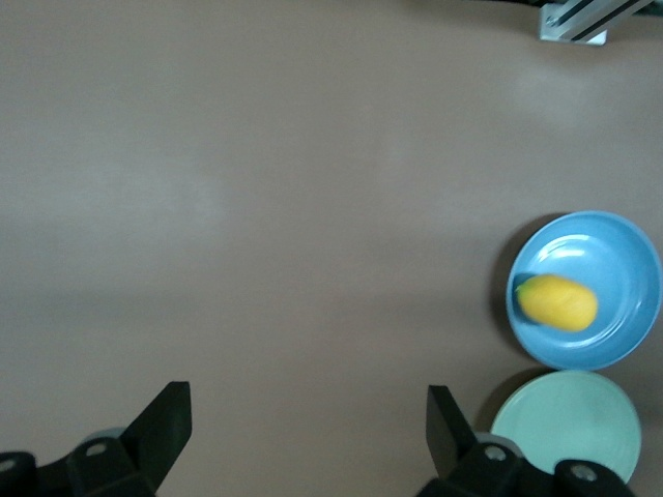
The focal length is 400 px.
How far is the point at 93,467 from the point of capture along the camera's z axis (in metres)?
0.10

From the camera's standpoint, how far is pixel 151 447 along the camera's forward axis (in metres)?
0.12

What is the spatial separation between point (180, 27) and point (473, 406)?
1.897ft

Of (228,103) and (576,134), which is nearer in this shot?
(228,103)

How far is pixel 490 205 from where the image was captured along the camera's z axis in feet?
1.62

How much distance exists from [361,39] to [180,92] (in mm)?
217

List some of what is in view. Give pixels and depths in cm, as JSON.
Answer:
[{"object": "blue plate", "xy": [611, 332], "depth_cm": 50.6}, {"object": "lemon", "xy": [558, 302], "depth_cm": 44.7}]

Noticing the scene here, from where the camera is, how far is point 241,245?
0.48 metres

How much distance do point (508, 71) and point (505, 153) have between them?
9.8cm

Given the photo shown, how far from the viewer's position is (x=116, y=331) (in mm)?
474

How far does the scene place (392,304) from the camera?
0.49 meters

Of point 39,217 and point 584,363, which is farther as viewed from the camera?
point 584,363

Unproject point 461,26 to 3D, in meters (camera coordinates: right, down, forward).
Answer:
(0.151, -0.269, 0.473)

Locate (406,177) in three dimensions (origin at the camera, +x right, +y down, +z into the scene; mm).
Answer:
(86, -91, 483)

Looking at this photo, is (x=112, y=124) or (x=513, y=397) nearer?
(x=112, y=124)

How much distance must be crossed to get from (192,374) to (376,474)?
26.6 cm

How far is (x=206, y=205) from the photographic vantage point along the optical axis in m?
0.47

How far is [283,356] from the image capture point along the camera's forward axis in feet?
1.61
